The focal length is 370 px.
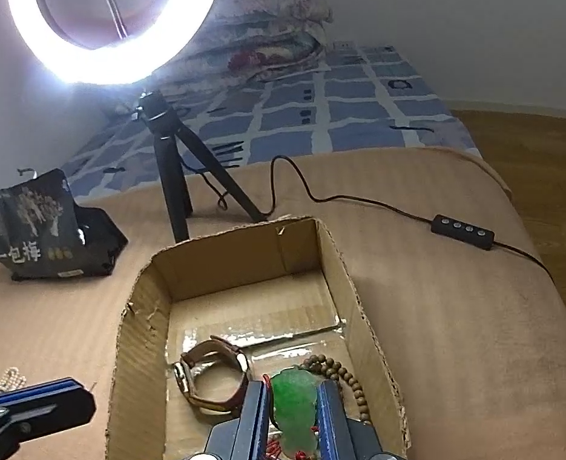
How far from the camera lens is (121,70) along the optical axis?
1.034ft

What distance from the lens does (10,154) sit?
0.746 metres

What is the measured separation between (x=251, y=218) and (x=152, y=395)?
0.256m

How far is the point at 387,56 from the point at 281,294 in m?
1.115

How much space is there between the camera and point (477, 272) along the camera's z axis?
1.058 feet

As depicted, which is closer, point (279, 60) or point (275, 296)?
point (275, 296)

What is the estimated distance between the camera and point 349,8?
4.243 feet

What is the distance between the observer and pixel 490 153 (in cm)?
116.7

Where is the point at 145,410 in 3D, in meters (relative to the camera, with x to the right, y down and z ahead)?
(-0.103, 0.129, 0.238)

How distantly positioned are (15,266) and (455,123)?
77.1 cm

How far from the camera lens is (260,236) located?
0.336 meters

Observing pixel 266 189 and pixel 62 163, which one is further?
pixel 62 163

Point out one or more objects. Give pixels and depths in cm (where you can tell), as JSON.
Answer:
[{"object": "green jade pendant", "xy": [295, 416], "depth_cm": 11.6}, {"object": "watch", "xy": [213, 382], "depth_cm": 27.5}, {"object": "brown beads", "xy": [343, 373]}, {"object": "tripod", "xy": [174, 166], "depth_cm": 37.1}]

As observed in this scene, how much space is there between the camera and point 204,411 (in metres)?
0.255

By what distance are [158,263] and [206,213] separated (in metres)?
0.172

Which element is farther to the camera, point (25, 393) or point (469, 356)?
point (469, 356)

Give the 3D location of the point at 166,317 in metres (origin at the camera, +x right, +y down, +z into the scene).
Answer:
(-0.111, 0.080, 0.333)

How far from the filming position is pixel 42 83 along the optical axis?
33.37 inches
